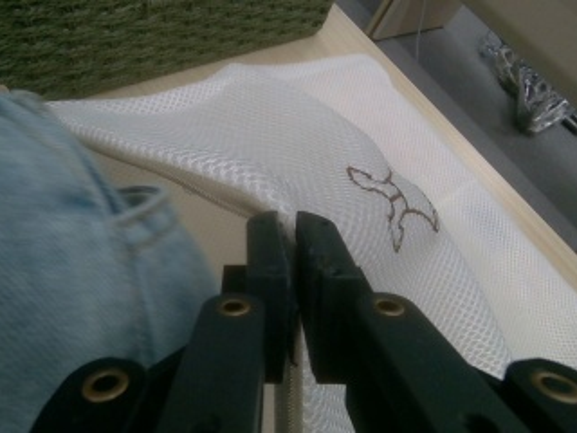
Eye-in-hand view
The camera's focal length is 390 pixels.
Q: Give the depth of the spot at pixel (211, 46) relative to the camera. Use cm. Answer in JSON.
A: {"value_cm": 33.8}
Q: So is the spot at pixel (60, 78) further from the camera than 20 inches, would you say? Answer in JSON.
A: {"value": false}
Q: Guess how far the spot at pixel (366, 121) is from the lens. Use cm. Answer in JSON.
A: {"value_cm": 38.8}
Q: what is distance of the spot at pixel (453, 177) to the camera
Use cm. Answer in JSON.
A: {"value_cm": 39.2}
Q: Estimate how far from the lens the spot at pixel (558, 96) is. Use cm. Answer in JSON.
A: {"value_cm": 142.8}
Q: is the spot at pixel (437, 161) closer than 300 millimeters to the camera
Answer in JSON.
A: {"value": false}
